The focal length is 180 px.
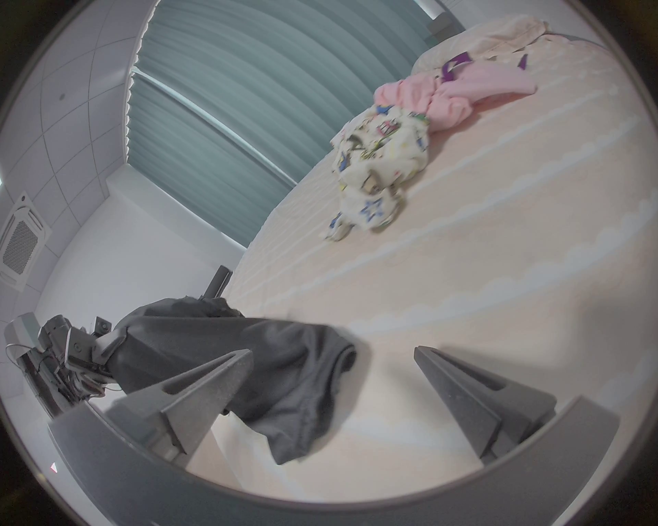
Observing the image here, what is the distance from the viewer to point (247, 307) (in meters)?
0.474

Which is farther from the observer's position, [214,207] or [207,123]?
[214,207]

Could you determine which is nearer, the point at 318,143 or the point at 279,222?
the point at 279,222

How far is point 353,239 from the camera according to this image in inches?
9.35

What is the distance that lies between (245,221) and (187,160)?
1093 millimetres

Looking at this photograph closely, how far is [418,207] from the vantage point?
0.175 meters

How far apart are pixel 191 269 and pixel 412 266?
2.860m

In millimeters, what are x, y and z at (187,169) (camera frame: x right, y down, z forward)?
(-1737, -1164, 1670)

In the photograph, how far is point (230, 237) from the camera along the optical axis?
258.3 cm

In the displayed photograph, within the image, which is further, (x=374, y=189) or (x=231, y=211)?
(x=231, y=211)

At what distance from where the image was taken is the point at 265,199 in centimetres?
191.4

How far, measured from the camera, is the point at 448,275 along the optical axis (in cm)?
11.4

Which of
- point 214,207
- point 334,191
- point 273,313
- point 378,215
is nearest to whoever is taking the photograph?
point 378,215

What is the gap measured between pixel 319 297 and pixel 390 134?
24.9cm

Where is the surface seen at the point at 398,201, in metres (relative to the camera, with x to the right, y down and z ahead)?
(0.084, -0.074, 0.196)

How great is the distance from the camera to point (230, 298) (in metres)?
0.784

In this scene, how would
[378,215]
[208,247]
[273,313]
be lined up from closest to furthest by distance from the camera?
[378,215]
[273,313]
[208,247]

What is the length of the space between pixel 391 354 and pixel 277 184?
194.2 cm

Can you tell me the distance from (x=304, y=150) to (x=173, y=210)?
2235 millimetres

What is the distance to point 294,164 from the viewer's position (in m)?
1.530

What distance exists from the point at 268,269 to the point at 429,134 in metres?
0.492

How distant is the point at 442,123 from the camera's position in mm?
176

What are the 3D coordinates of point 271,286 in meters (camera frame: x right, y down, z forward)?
(-0.132, 0.053, 0.403)
